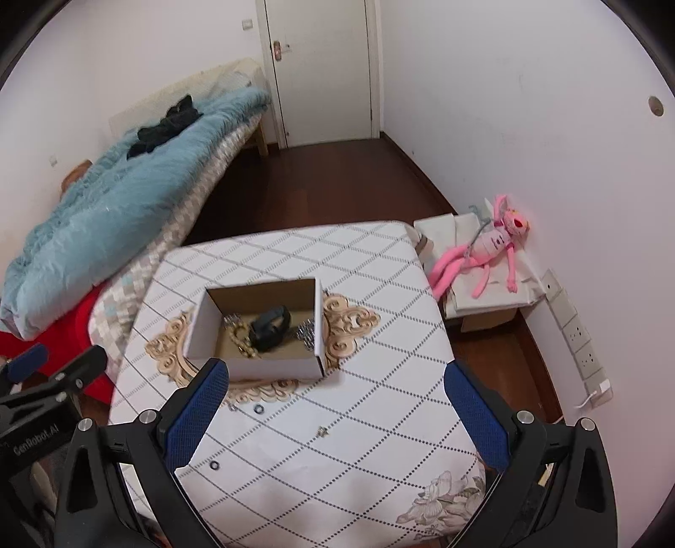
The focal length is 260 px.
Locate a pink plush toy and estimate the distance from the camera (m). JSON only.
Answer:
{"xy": [485, 249], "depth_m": 0.740}

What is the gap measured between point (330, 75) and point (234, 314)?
84.84 inches

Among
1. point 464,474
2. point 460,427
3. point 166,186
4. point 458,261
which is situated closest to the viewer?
point 464,474

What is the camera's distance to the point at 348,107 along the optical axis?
1.865 metres

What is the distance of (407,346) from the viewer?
1.157 ft

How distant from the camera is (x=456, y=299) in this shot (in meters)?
0.685

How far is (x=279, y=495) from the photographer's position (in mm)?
230

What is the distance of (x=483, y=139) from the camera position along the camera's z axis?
766mm

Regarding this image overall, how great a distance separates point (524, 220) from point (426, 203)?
798 mm

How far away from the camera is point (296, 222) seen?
4.341 feet

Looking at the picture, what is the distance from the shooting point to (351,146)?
2008 millimetres

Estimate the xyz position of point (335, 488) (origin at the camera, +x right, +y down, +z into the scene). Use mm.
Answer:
(-1, 235, 236)

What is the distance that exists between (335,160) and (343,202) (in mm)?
629

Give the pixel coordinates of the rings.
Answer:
(214, 465)

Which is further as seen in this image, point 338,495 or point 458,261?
point 458,261

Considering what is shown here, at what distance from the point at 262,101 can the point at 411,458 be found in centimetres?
200.4

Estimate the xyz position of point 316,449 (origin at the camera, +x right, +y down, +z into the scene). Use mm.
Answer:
(-23, 197, 270)

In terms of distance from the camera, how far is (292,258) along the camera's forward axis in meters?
0.486

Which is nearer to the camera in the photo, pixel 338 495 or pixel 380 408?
pixel 338 495
